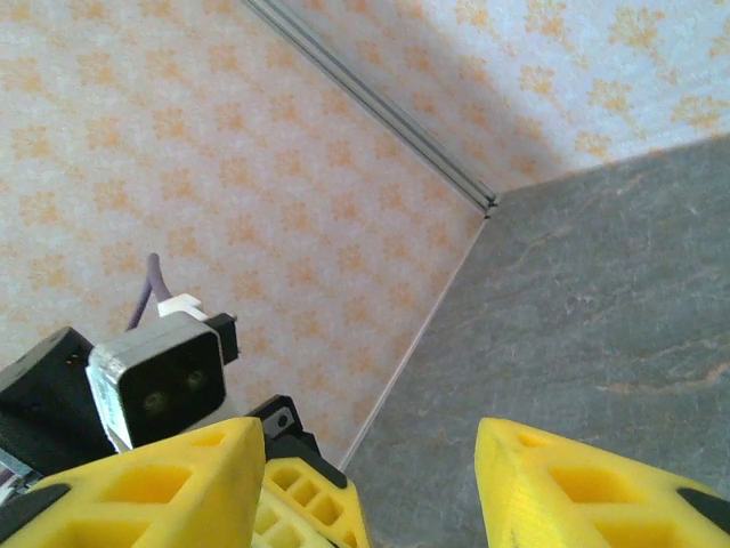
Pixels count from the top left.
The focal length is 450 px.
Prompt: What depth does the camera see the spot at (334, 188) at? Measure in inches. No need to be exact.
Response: 32

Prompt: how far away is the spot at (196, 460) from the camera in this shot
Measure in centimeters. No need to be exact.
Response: 7

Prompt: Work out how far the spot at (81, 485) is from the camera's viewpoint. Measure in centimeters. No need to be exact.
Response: 6

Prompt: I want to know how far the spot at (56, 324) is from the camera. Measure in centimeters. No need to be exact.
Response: 65

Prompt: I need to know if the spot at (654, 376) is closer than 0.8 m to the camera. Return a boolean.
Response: true

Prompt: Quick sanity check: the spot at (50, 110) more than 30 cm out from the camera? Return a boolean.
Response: true

